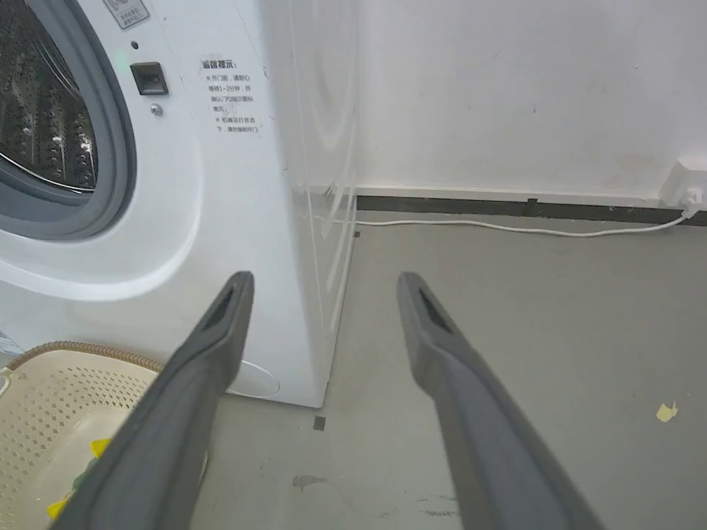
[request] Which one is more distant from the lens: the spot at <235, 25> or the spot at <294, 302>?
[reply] the spot at <294, 302>
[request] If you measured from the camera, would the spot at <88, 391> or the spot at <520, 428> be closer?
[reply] the spot at <520, 428>
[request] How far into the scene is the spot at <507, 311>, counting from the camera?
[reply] 69.5 cm
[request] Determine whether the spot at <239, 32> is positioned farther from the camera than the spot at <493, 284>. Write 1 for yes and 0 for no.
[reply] 0
